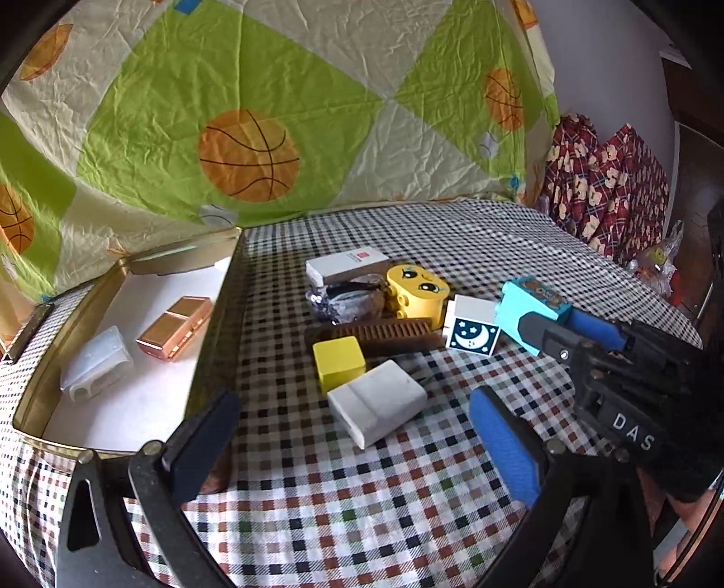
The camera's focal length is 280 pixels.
Where along the depth axis is pixel (390, 323), counting from the camera? In centimeters, please. Round it. Write numbers in words.
Answer: twenty-one centimetres
From the camera's point of view, is pixel (526, 188) more than 28 centimetres away? Reply YES or NO.
Answer: YES
Could you check which is nearer to the camera, pixel (378, 285) or pixel (273, 522)?
Answer: pixel (273, 522)
Find the distance between pixel (263, 366) and the camera. In centimeters, please. Round it. Write numbers in words.
Answer: twenty centimetres
What's the length of the vector from pixel (490, 506) to pixel (378, 285)? In centimeters, please. Round it. Write numbers in words.
Answer: eighteen centimetres
Checking: how far is pixel (383, 506) from my camera right now? In centimeters, please. Round it. Write numbers in words.
Answer: eleven centimetres
